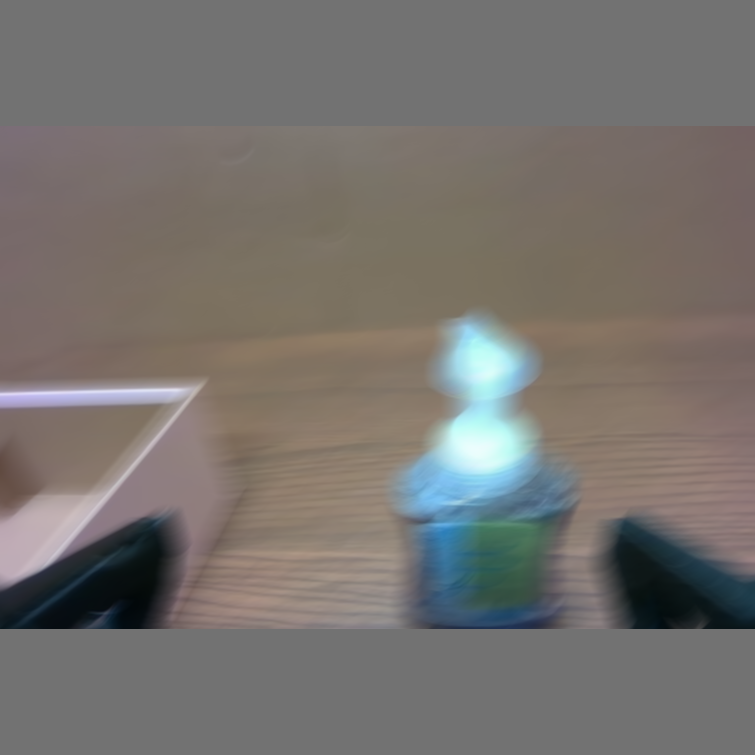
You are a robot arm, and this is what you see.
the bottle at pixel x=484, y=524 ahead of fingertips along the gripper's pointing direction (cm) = 8.2
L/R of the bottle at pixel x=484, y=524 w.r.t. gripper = right
